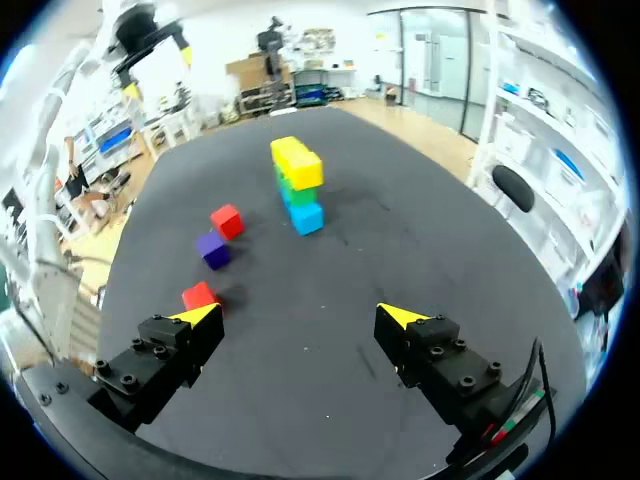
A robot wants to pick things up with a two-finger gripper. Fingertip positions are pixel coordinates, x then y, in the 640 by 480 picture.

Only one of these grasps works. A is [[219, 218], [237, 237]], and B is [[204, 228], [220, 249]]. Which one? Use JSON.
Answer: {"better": "A", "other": "slips"}

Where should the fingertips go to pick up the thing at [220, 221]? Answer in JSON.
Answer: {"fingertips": [[213, 237], [244, 216]]}

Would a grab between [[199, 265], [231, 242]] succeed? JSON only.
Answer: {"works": true}

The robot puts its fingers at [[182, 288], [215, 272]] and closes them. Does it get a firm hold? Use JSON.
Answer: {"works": false, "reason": "slips"}

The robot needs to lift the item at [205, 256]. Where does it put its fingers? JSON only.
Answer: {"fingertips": [[199, 264], [233, 244]]}

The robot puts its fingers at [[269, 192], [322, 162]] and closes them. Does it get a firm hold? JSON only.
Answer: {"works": true}

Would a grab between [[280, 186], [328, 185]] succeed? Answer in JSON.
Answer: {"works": true}

